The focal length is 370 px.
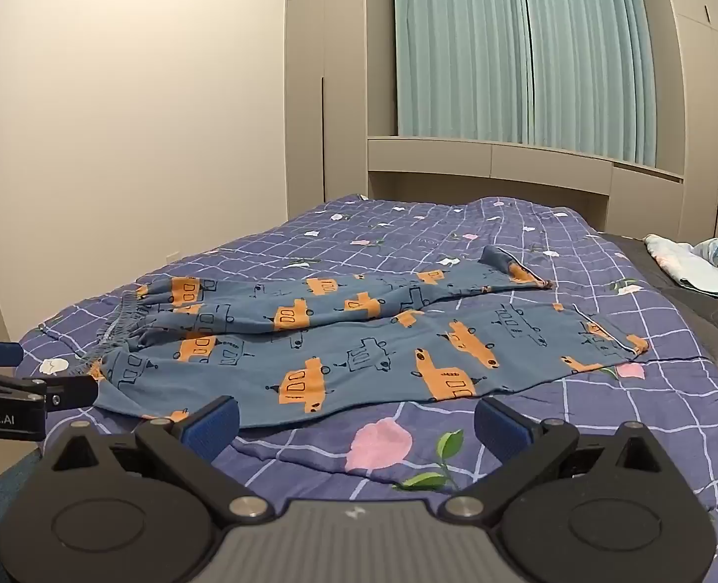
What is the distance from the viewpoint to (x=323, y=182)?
2.164m

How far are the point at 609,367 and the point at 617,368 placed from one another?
1.4 cm

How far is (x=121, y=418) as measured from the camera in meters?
0.261

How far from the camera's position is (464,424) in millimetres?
244

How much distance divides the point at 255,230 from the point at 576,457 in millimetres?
2130

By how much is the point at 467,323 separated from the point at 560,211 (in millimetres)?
1033

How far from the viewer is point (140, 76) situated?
115.2 cm

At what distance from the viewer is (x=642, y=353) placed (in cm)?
34.0

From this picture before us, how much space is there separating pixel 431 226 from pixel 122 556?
3.440 ft

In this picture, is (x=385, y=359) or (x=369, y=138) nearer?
(x=385, y=359)

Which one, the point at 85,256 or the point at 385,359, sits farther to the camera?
the point at 85,256

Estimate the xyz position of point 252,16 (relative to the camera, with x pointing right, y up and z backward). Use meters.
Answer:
(-0.607, 1.604, -1.622)

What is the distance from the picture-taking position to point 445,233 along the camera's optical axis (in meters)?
0.951

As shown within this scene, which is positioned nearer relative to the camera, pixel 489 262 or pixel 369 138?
pixel 489 262

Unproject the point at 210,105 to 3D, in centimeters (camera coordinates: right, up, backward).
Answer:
(-73.2, 93.3, -155.5)

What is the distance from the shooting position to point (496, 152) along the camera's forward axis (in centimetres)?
174.1

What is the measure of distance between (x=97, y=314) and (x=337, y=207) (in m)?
1.026

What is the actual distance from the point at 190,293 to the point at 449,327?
0.371m

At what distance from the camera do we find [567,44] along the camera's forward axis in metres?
1.668

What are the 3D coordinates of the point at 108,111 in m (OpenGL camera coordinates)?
(-0.978, 0.726, -1.071)

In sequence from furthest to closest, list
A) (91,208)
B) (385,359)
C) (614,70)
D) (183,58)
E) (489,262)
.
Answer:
(614,70) → (183,58) → (91,208) → (489,262) → (385,359)

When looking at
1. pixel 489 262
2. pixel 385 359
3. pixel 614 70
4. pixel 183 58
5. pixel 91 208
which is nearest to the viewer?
pixel 385 359

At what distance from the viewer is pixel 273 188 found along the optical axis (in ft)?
7.037
